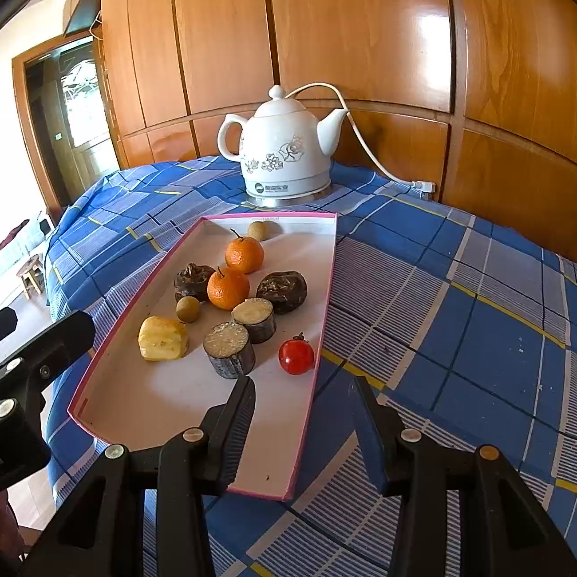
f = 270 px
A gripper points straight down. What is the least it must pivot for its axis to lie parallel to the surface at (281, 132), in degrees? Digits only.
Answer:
30
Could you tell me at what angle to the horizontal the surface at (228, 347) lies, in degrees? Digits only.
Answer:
4
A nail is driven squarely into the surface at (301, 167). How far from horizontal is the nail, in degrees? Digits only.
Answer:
1
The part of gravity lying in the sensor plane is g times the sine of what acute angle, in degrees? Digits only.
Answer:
48
